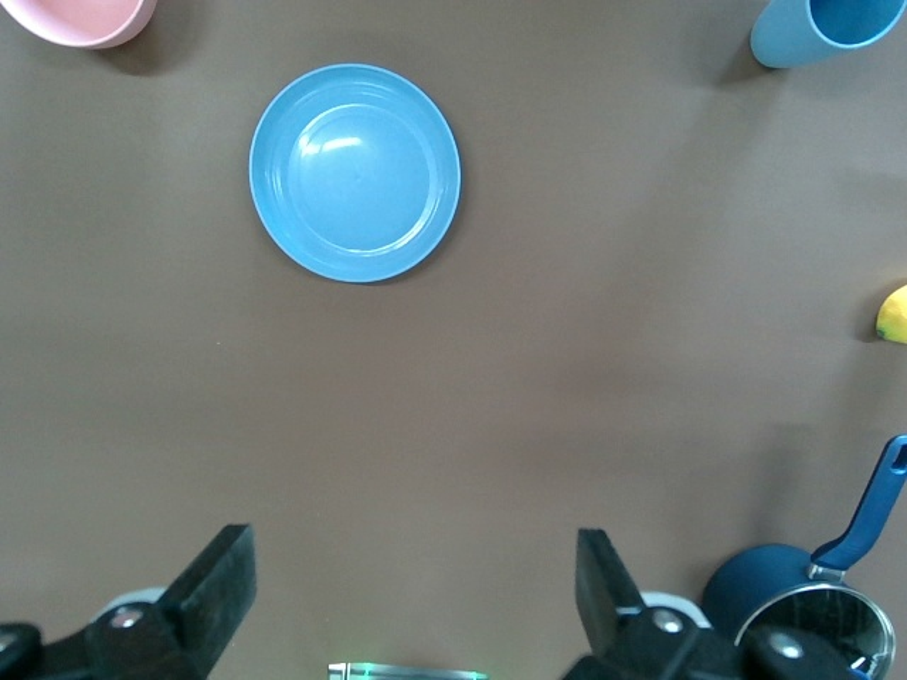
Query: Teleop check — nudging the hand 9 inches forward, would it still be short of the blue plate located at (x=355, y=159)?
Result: Yep
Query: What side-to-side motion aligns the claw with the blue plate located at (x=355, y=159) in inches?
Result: Left 3.3 inches
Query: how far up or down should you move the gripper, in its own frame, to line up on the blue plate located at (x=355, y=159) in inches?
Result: Up 7.6 inches
